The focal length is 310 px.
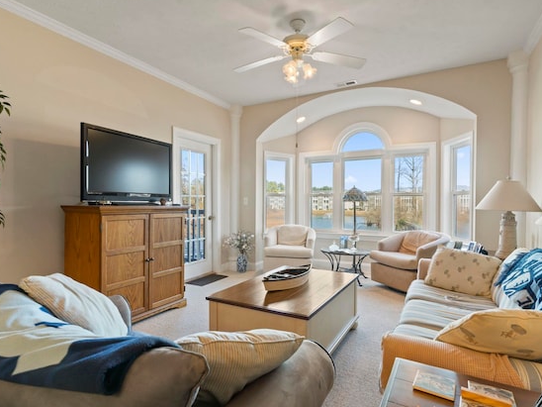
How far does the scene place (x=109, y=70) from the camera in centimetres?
338

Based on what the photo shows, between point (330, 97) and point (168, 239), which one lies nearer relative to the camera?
point (168, 239)

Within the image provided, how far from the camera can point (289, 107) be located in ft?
16.3

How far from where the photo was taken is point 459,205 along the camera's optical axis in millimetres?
4642

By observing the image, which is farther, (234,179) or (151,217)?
(234,179)

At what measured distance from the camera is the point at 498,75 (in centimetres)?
358

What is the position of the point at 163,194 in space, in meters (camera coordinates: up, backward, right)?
(0.10, -3.53, -1.24)

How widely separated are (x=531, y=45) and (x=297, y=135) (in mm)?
3603

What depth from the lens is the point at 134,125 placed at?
3650 millimetres

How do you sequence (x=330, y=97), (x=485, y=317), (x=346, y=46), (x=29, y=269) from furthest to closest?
1. (x=330, y=97)
2. (x=346, y=46)
3. (x=29, y=269)
4. (x=485, y=317)

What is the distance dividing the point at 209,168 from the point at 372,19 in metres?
3.14

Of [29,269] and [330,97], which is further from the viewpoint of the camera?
[330,97]

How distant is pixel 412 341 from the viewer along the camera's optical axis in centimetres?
135

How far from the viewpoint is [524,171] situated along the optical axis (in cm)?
336

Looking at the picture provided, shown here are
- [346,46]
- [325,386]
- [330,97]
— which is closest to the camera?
[325,386]

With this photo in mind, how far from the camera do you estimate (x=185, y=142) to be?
4532 millimetres

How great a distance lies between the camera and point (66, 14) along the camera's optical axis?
2.73 metres

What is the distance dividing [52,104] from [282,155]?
3.75 m

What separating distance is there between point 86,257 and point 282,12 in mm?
2763

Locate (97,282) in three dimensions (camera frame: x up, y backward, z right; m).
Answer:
(-0.68, -2.63, -1.49)

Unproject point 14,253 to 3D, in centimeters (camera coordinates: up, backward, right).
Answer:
(-43, -263, -221)

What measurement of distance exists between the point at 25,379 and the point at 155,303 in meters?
2.73

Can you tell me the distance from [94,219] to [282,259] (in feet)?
9.35
